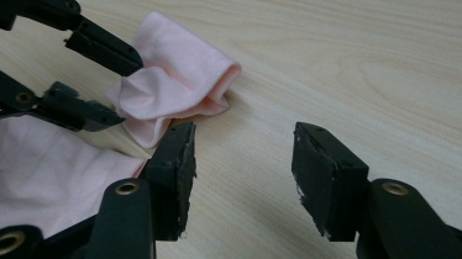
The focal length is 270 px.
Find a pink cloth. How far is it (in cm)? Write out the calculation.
Location: (176, 89)
Opposite edges: (140, 143), (200, 39)
Size in pixels = sqrt((200 - 140)^2 + (143 - 39)^2) = 120 px
Physical size: about 7.6 cm
Distance = focal length * physical size / size in pixels = 270 * 7.6 / 120 = 17.1 cm
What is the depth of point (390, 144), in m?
0.139
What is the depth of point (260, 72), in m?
0.183
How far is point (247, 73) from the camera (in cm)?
18.5
